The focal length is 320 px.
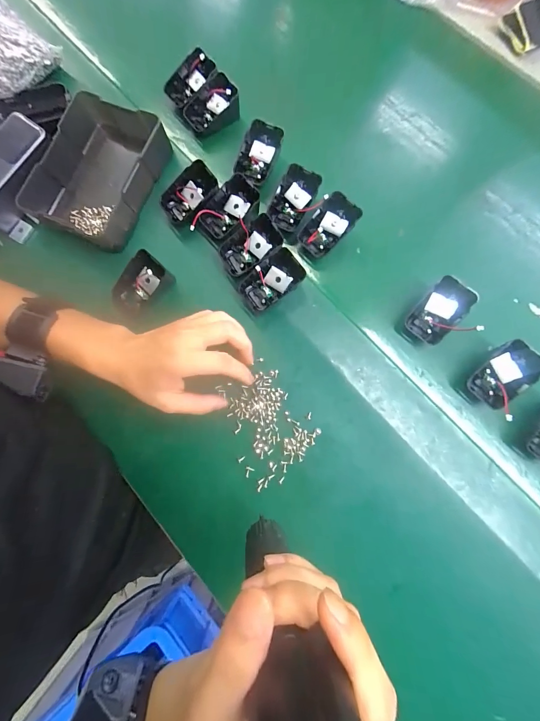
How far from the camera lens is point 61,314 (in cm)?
30.5

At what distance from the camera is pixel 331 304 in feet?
1.19

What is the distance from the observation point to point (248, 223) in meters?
0.35

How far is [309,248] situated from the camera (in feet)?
1.21

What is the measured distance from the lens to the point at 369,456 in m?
0.34

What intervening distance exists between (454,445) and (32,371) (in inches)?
16.62

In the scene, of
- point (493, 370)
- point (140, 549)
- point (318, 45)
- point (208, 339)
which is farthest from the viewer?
point (318, 45)

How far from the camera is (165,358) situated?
28.3cm

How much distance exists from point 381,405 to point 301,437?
94mm

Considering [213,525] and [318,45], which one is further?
[318,45]

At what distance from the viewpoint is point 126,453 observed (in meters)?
0.34

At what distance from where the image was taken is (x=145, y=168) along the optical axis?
354mm

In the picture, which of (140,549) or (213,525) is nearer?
(213,525)

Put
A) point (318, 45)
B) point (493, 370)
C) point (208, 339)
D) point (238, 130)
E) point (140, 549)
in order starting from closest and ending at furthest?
point (208, 339)
point (493, 370)
point (238, 130)
point (140, 549)
point (318, 45)

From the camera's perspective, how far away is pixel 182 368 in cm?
28.5

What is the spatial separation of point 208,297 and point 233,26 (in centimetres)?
67.8

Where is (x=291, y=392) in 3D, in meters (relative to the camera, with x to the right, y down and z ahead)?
(0.023, 0.034, 0.352)

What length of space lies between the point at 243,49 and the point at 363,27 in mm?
316

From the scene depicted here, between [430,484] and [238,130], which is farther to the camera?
[238,130]

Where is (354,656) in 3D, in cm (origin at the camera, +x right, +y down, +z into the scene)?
(3.4, 11.8, 13.6)

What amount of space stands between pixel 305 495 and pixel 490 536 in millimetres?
186

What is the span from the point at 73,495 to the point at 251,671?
9.22 inches

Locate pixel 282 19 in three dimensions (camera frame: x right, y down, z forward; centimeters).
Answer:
(2.4, -65.8, 57.2)
